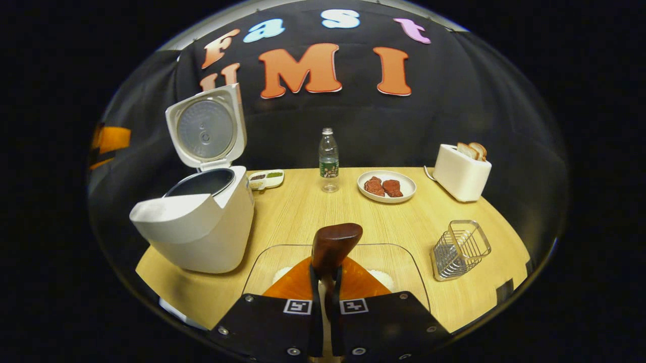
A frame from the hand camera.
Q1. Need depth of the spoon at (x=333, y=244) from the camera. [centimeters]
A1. Around 8.7 centimeters.

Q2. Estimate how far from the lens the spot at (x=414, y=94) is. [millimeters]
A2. Roughly 542 millimeters from the viewpoint.

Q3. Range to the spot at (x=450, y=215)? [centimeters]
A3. I'd estimate 36.0 centimeters.

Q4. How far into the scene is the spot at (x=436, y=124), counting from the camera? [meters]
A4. About 0.602 meters from the camera.

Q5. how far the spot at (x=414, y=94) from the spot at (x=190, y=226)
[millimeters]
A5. Just about 876 millimeters.

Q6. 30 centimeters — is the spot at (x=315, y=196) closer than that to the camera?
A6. no

